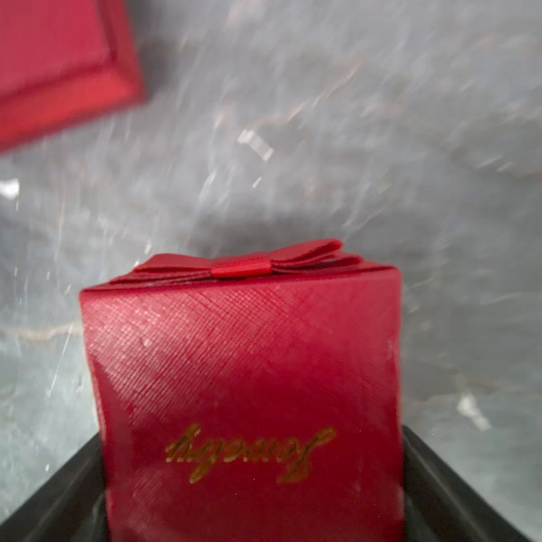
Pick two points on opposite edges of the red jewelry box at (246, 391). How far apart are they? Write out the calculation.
Physical size ≈ 7.5 cm
Endpoints: (95, 394), (398, 390)
Apparent size = √((398 - 95)² + (394 - 390)²) = 303 px
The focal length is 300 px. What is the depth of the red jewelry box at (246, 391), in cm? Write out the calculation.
Distance from the camera = focal length × physical size / apparent size = 300 × 7.5 / 303 = 7.4 cm
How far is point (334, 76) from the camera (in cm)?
12.4
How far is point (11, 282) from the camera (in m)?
0.14
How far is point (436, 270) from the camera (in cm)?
12.2
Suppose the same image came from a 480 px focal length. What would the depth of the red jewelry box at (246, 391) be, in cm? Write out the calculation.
Distance from the camera = focal length × physical size / apparent size = 480 × 7.5 / 303 = 11.9 cm
